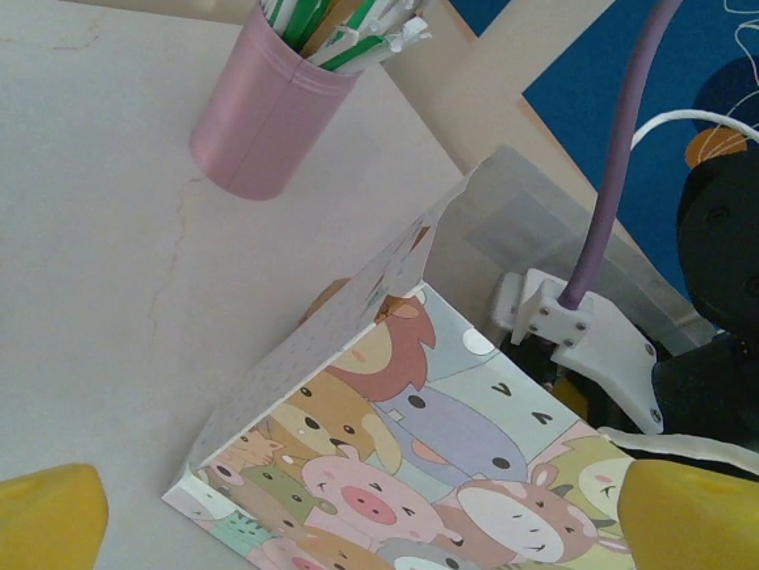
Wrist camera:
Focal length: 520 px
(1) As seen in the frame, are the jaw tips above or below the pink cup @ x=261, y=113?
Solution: below
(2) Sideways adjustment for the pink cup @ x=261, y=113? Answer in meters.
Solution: 0.080 to the left
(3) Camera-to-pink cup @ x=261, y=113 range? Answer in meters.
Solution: 0.429
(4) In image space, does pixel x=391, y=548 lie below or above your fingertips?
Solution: below
